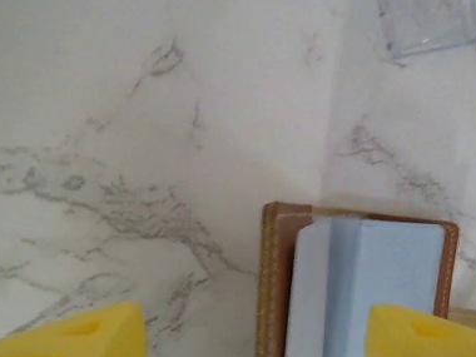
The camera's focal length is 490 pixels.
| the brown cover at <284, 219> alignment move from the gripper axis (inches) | right by 0.4 / down by 0.9 |
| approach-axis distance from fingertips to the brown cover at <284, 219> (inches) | 2.8 |
